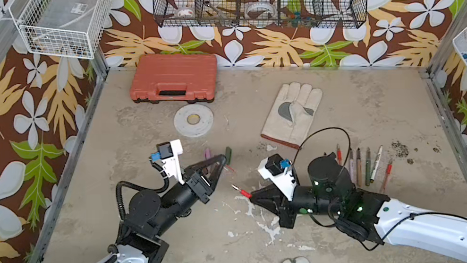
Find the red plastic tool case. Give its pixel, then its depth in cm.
(191, 78), 116.1 cm
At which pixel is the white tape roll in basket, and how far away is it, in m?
(263, 12), 1.092 m
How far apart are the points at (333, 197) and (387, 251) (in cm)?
34.1
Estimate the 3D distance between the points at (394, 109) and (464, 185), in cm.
29.6
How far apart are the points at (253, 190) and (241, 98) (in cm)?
44.3
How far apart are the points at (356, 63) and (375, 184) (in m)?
0.476
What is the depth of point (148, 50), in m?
1.206
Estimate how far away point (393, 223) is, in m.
0.563
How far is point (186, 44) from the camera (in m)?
1.190
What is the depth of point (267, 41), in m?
1.170
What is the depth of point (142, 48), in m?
1.199
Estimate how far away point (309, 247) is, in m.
0.852
